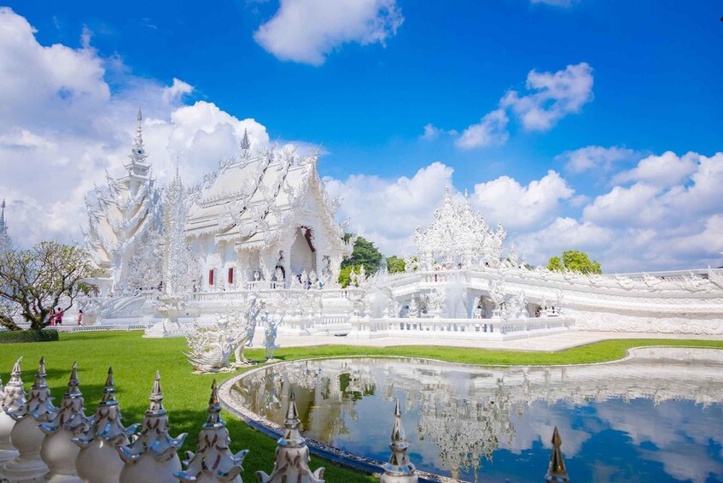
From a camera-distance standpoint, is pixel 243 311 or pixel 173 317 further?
pixel 173 317

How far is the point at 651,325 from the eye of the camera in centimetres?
2000

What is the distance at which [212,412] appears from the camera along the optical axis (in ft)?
6.36

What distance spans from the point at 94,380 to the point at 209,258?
24.3m

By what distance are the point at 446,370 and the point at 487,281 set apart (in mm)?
13906

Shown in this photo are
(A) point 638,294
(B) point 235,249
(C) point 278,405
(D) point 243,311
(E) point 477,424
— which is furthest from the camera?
(B) point 235,249

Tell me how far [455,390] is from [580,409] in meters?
1.87

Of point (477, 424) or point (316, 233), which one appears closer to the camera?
point (477, 424)

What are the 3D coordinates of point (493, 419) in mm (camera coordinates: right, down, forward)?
(1601, 2148, 5734)

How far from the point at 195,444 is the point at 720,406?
695 cm

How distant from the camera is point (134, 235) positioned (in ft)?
107

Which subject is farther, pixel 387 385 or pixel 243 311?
pixel 243 311

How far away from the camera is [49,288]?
17.2m

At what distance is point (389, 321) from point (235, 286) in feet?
42.2

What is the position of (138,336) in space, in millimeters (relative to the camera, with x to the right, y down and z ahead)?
(-9034, 3842, 19219)

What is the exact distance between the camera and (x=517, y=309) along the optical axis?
17969mm

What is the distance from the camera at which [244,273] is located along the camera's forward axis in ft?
96.9

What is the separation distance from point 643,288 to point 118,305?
26.9 m

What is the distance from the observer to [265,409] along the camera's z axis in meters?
6.29

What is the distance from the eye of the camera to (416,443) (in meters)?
4.84

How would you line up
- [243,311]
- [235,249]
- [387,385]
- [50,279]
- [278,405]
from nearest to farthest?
[278,405], [387,385], [243,311], [50,279], [235,249]

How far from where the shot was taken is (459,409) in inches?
242

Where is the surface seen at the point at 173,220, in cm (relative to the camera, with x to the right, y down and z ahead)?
(-1041, -114, 2627)
